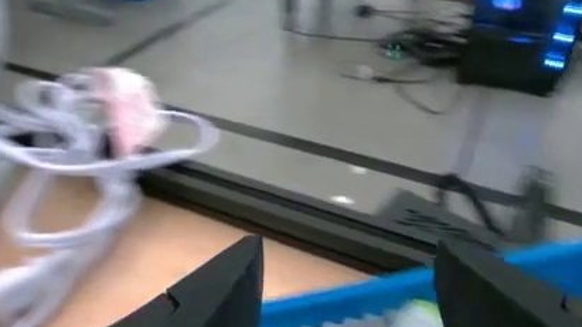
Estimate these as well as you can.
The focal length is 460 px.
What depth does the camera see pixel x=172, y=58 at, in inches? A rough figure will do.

Close to 93 inches.

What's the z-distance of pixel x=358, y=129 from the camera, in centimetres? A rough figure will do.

Roughly 181 centimetres.

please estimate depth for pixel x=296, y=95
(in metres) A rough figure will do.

Looks like 2.04 metres.

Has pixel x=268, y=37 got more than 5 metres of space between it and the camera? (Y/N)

N

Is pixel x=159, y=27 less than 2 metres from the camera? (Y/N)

N

